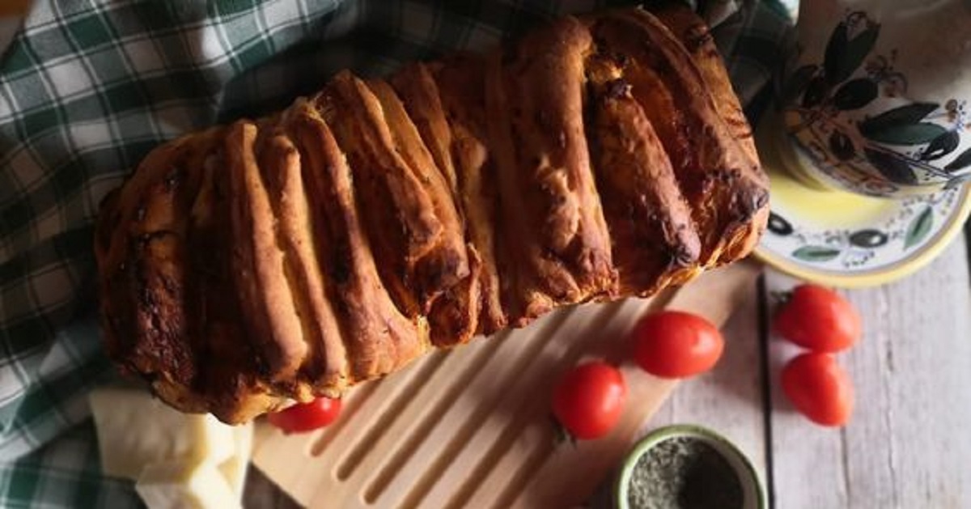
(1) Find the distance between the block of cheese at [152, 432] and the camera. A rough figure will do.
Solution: 715 mm from the camera.
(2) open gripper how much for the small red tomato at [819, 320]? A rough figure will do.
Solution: 26 mm, roughly.
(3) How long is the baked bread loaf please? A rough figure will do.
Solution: About 227 mm, I think.
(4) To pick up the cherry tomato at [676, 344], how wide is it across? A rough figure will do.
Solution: Maybe 27 mm.
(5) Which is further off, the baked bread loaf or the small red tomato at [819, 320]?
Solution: It's the small red tomato.
